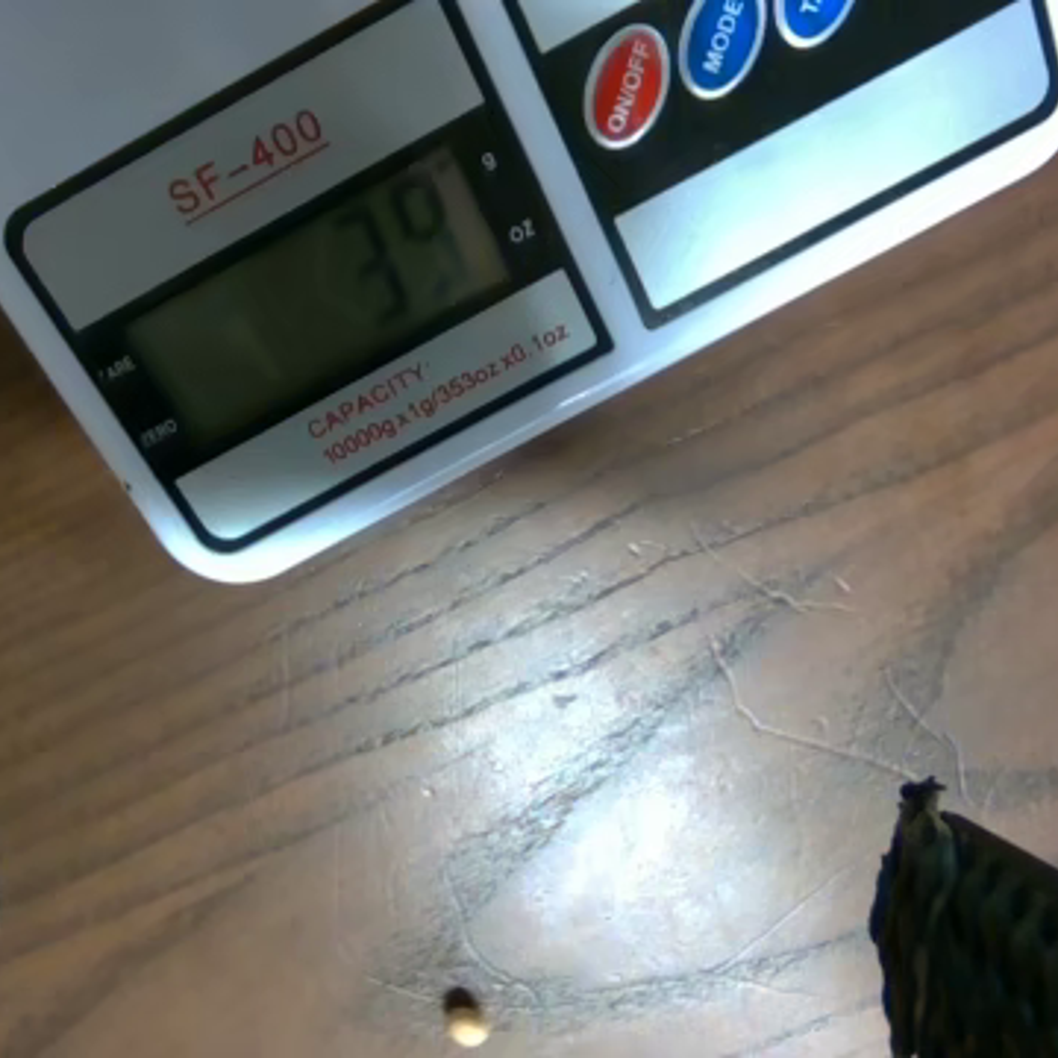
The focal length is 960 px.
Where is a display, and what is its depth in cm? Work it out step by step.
Position in the image: (286, 324)
Endpoints: (163, 389), (479, 214)
Size in the image = √((479 − 163)² + (389 − 214)²) = 361 px
Real size ≈ 5.1 cm
Distance from the camera = focal length × real size ÷ size in the image = 960 × 5.1 ÷ 361 = 13.6 cm
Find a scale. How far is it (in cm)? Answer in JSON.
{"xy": [357, 224], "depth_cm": 13.2}
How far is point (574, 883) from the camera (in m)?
0.179
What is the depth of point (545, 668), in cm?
16.9
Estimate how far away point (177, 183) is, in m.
0.128
